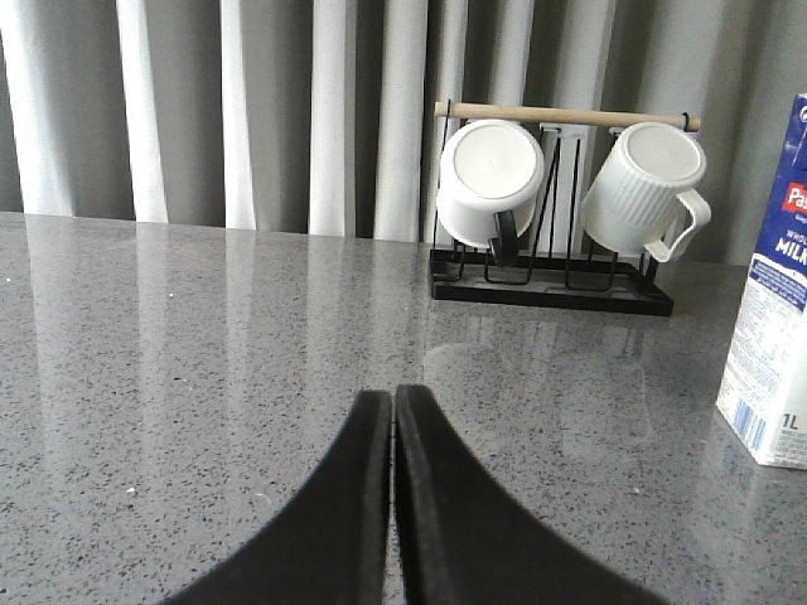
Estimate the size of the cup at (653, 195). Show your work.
Physical size ≈ 11.3 cm
Edges: (622, 252), (688, 134)
Size in pixels = √((688 − 622)² + (252 − 134)²) = 135 px
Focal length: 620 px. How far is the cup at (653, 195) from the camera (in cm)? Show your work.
Distance = focal length × physical size ÷ size in pixels = 620 × 11.3 ÷ 135 = 51.9 cm
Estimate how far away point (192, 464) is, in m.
0.323
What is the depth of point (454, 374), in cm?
43.3
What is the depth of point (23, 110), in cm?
74.9
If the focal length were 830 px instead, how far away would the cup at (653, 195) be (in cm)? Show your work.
Distance = focal length × physical size ÷ size in pixels = 830 × 11.3 ÷ 135 = 69.5 cm
